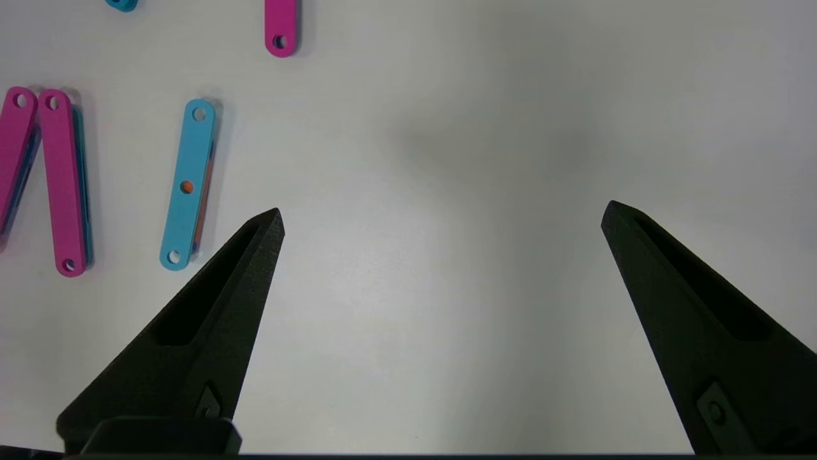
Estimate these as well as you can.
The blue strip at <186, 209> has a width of 2.1 centimetres.
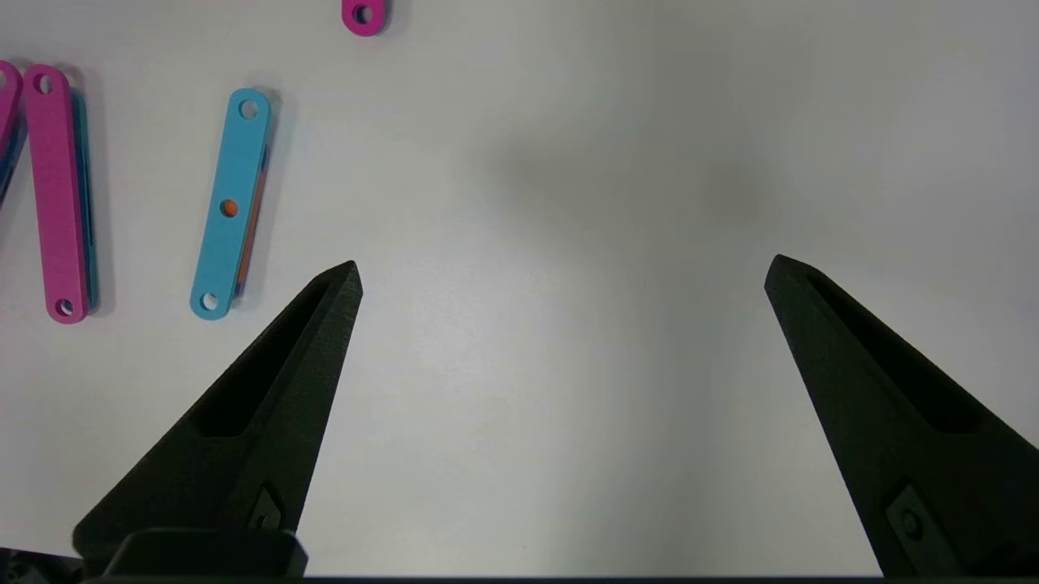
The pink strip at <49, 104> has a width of 2.2 centimetres.
